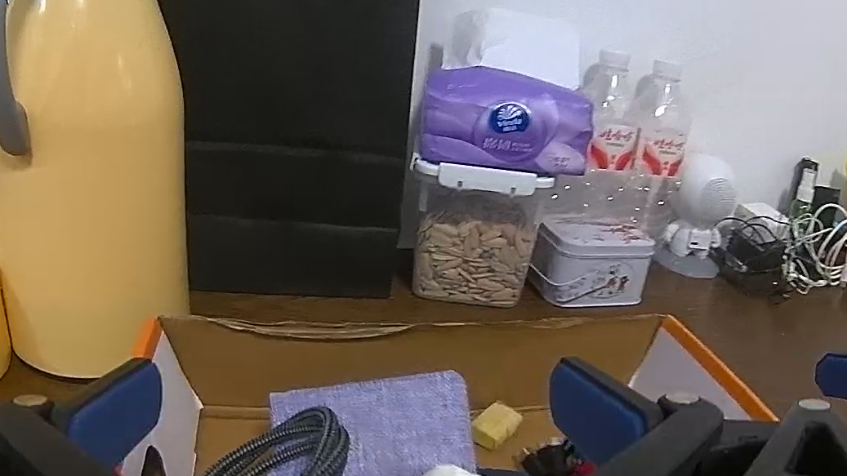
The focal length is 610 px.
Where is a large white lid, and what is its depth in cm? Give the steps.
Position in the image: (458, 177)
Edge pixels: (415, 170), (546, 188)
Span in the image = √((546 − 415)² + (188 − 170)²) = 132 px
Actual span ≈ 10.7 cm
Depth = focal length × actual span / span in the image = 610 × 10.7 / 132 = 49.4 cm
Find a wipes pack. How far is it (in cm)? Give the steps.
Position in the image: (494, 117)
Edge pixels: (423, 109), (591, 129)
Span in the image = √((591 − 423)² + (129 − 109)²) = 169 px
Actual span ≈ 13.5 cm
Depth = focal length × actual span / span in the image = 610 × 13.5 / 169 = 48.7 cm
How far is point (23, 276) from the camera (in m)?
0.347
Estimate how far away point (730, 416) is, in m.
0.290
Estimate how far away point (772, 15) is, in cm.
58.6
